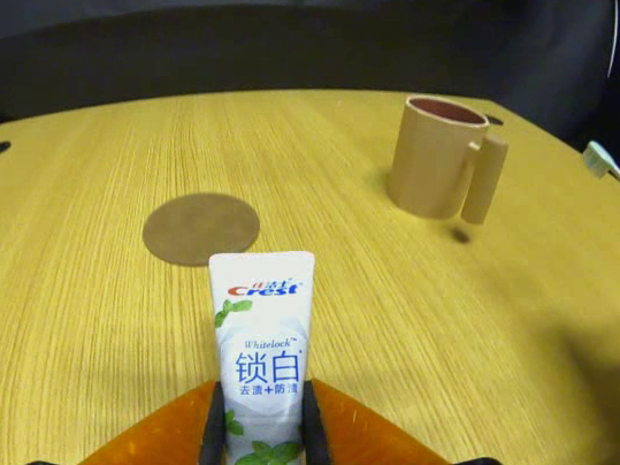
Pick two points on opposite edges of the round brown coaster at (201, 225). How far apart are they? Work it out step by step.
Real size ≈ 10.0 cm
Edges: (143, 229), (258, 229)
Size in the image = 258 - 143 = 115 px
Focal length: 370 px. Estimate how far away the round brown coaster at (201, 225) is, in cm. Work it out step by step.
Depth = focal length · real size / size in the image = 370 · 10.0 / 115 = 32.2 cm
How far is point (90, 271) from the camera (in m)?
0.265
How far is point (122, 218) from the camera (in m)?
0.318
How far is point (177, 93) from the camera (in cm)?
57.9
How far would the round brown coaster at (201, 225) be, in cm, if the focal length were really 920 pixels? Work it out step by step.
Depth = focal length · real size / size in the image = 920 · 10.0 / 115 = 80.0 cm
